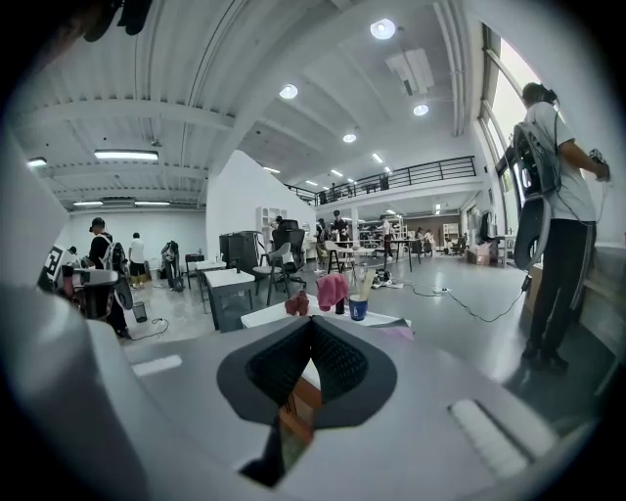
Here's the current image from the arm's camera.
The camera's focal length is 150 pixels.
I want to know how far the spot at (290,242) is from the spot at (271,206). (in cm) Tell me briefly. -> ~259 cm
The spot at (304,279) is how far from the camera? (in cm) Tell me briefly. -> That's 306 cm.
The spot at (217,236) from the spot at (288,205), distance? (in cm) Tell me briefly. -> They're about 265 cm apart.
Am I right that the spot at (288,205) is closer to the camera than the spot at (217,236), or not? -> No.
How far away from the viewer does the spot at (402,141) sit? (in cm) Tell me briefly. -> It's about 452 cm away.
So how far away from us is the spot at (271,206) in this picture? (in cm) Tell me briefly. -> The camera is 440 cm from the spot at (271,206).
Is the spot at (290,242) farther from the camera than the spot at (305,108)? -> No.
